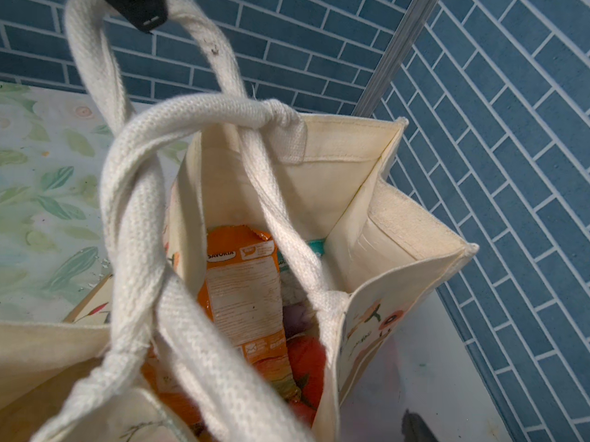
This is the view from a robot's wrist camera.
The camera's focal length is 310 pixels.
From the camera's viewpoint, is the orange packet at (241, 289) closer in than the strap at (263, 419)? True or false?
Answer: False
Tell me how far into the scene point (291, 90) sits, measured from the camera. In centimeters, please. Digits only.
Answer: 72.3
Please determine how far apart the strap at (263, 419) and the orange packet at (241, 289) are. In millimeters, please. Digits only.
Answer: 181
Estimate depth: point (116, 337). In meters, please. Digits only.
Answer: 0.101
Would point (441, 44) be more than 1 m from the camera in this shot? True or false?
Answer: False
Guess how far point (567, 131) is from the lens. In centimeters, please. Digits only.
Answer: 42.6
